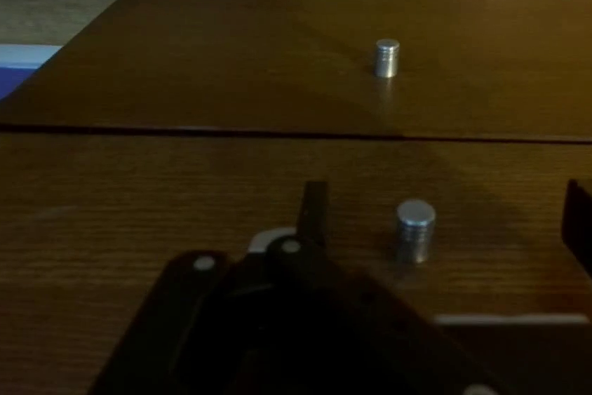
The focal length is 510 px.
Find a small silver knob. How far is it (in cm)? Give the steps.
Location: (415, 232)
Opposite edges: (415, 198), (415, 264)
Size in the image = 264 - 198 = 66 px
Actual size ≈ 2.0 cm
Depth = focal length · actual size / size in the image = 510 · 2.0 / 66 = 15.5 cm
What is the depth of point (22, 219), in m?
0.169
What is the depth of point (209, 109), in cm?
23.1
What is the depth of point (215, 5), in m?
0.344
